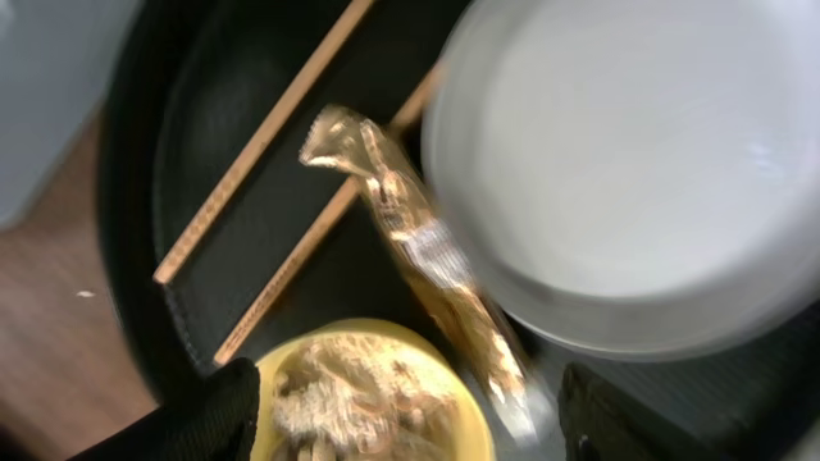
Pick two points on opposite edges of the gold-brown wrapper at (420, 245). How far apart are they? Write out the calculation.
Actual size ≈ 15.1 cm
Opposite edges: (320, 114), (527, 385)
Apparent size = √((527 - 320)² + (385 - 114)²) = 341 px
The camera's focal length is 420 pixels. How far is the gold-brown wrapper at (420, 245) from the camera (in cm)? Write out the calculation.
Depth = focal length × actual size / apparent size = 420 × 15.1 / 341 = 18.6 cm
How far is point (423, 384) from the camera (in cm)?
20.7
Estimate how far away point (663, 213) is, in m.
0.20
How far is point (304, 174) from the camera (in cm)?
20.6
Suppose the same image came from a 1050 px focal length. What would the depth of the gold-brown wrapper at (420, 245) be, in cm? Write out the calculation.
Depth = focal length × actual size / apparent size = 1050 × 15.1 / 341 = 46.5 cm
